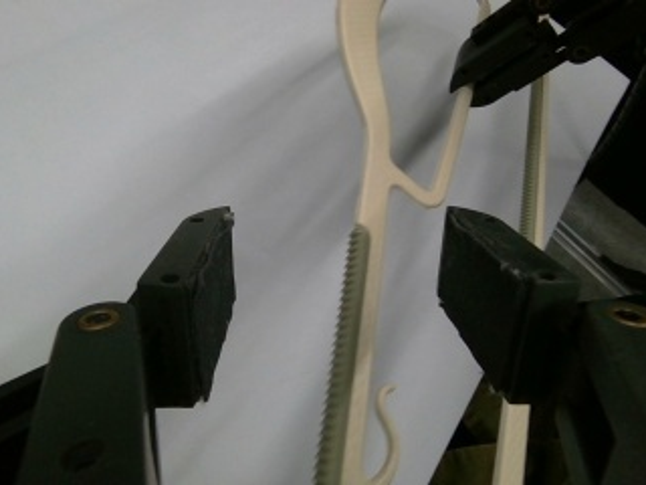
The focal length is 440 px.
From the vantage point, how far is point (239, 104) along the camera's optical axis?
0.278m

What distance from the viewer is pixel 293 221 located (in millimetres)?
256

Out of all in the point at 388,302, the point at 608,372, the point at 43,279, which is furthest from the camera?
the point at 388,302

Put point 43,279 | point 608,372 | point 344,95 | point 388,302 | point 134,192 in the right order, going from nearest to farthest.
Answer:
point 608,372 → point 43,279 → point 134,192 → point 388,302 → point 344,95

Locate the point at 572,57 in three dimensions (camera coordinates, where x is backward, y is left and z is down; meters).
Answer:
(-0.173, -0.097, -0.072)

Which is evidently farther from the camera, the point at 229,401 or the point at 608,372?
the point at 229,401

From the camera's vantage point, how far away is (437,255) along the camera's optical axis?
11.22 inches

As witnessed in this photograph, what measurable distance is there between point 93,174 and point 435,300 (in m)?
0.205

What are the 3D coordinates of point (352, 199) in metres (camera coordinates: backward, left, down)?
(-0.278, -0.018, -0.027)

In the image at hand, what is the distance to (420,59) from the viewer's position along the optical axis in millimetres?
366

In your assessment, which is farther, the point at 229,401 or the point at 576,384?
the point at 229,401

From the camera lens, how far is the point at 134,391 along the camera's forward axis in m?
0.057

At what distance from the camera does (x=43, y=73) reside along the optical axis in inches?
9.36

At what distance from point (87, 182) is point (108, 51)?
9.3cm

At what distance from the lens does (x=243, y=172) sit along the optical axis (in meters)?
0.257

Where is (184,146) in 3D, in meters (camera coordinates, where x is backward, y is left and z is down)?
(-0.250, 0.080, -0.055)

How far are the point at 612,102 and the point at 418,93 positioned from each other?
24.5 cm

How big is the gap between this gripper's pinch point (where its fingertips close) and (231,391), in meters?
0.129

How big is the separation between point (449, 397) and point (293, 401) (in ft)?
0.299

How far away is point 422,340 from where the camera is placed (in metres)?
0.254

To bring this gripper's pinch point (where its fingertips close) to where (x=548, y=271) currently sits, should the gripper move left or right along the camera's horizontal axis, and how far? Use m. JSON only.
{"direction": "right", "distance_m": 0.038}

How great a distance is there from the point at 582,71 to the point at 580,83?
0.024m

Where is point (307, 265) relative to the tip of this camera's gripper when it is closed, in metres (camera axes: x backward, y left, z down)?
(-0.139, 0.010, 0.018)

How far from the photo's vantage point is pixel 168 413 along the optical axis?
19.0 cm

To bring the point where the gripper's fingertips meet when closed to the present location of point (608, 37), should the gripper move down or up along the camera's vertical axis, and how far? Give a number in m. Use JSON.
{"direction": "up", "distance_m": 0.071}

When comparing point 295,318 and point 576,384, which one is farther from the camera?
point 295,318

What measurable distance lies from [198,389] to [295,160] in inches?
8.20
